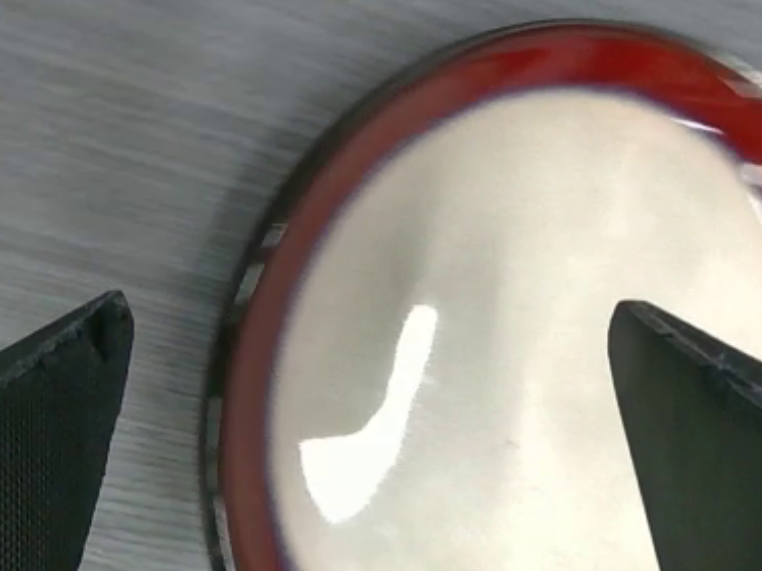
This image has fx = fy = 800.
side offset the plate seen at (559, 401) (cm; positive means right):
+5.2
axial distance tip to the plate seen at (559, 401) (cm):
2.8
